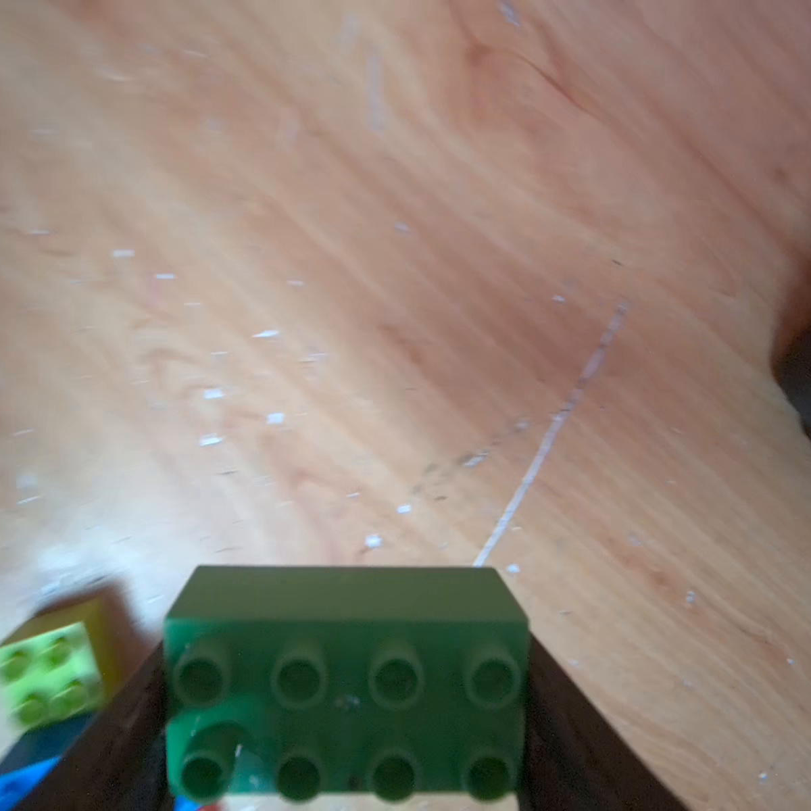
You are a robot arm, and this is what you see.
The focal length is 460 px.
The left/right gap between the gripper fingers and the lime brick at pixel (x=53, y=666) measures 114 mm to the left.
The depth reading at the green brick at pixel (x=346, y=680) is 68 mm.
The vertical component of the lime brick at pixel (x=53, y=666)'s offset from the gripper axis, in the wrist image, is 75 mm down.
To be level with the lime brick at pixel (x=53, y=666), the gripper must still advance 49 mm.
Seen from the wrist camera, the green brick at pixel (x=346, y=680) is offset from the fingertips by 1 mm to the left.
